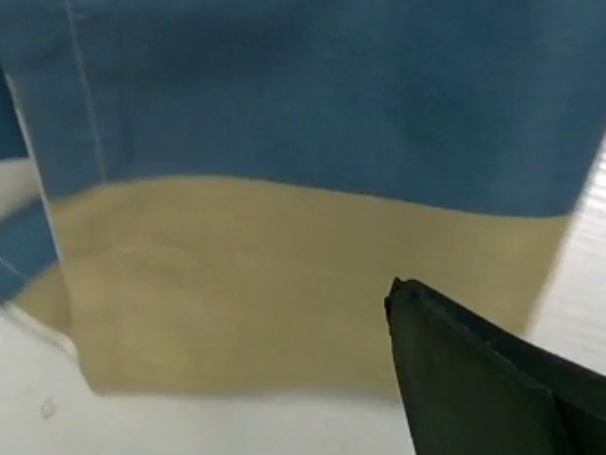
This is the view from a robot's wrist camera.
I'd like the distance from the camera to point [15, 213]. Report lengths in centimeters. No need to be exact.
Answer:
Roughly 30 cm.
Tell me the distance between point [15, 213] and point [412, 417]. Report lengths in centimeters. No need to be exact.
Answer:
Roughly 22 cm.
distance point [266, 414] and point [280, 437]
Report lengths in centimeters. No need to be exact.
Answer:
Roughly 1 cm.
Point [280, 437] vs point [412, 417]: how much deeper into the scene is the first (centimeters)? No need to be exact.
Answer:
Roughly 14 cm.
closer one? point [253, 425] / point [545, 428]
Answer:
Point [545, 428].
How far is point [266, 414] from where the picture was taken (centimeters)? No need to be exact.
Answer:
Roughly 28 cm.
